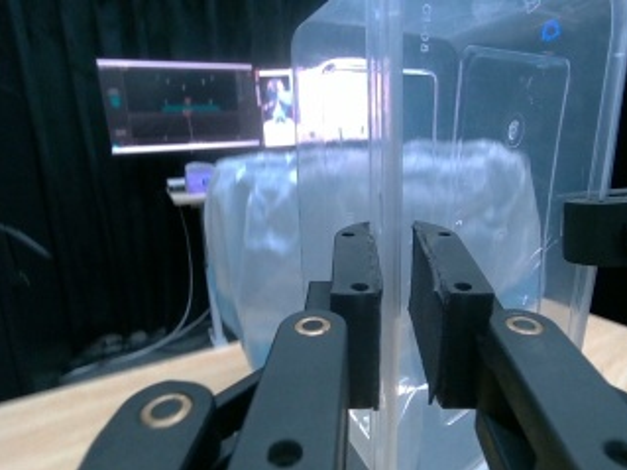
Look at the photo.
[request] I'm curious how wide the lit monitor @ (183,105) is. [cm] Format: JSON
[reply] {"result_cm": 35.4}
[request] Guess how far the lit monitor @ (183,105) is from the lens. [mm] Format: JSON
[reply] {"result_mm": 1761}
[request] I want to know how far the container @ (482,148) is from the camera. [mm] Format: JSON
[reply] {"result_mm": 185}
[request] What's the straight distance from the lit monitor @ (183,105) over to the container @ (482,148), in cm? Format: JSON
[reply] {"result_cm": 181.5}
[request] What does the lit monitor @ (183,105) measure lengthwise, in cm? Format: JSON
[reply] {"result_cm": 61.4}
